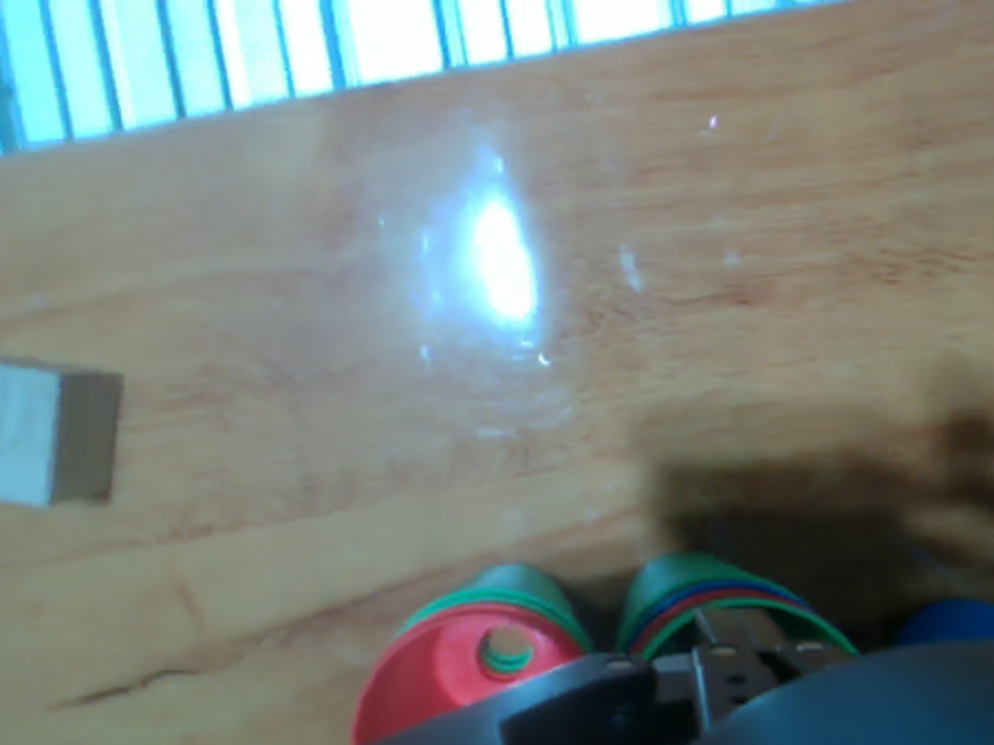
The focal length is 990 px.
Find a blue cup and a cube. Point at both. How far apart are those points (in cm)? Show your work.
Blue cup: at (955, 620), depth: about 37.8 cm
Cube: at (18, 415), depth: about 35.7 cm
Offset in the image plane: about 35.1 cm
Depth offset = 37.8 - 35.7 = 2.1 cm
Straight-line distance = sqrt(offset in the image plane^2 + depth offset^2) = sqrt(35.1^2 + 2.1^2) = 35.2 cm
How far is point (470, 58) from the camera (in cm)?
40.6
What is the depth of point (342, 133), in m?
0.41
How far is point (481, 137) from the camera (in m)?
0.41
